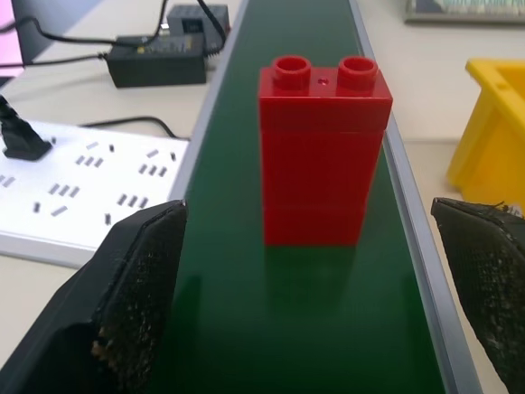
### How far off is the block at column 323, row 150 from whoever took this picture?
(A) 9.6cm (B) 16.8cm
A

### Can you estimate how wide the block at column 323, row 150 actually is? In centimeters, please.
3.1cm

